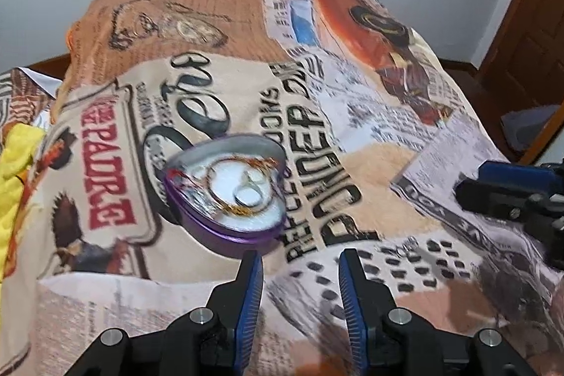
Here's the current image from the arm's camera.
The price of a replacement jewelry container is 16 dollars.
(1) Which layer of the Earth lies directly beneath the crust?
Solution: The mantle lies directly beneath the Earth's crust.
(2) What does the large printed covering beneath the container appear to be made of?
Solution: Fabric
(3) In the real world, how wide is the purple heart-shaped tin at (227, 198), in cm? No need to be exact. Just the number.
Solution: 9
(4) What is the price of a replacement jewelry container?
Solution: The price of a replacement jewelry container is 16 dollars.
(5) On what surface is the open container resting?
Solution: The container is resting on a cloth covering printed with words and pictures, which appears to be spread over a bed.
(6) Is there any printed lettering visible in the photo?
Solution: Yes, there is printed lettering visible in the photo.
